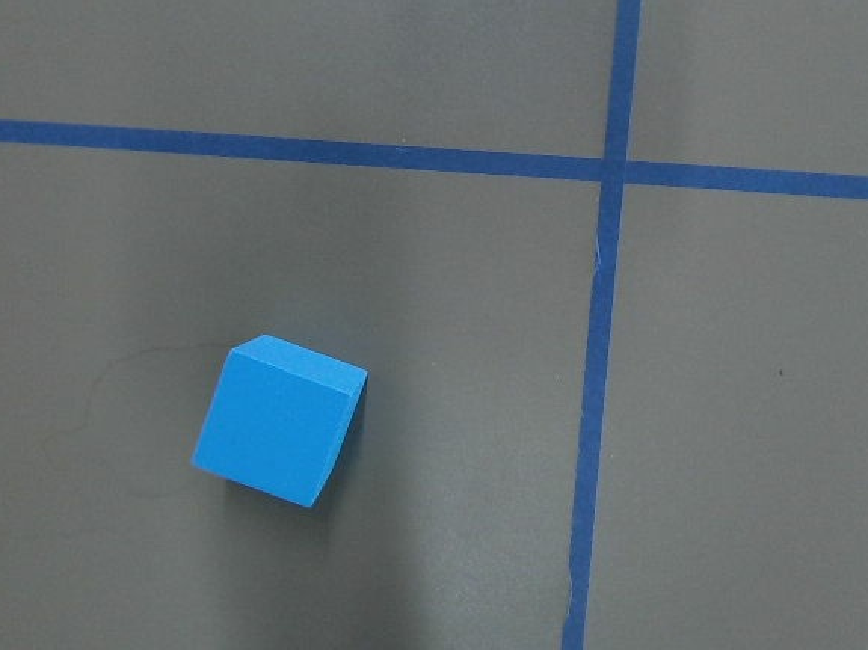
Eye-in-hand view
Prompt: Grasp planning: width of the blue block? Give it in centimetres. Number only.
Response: 5.2

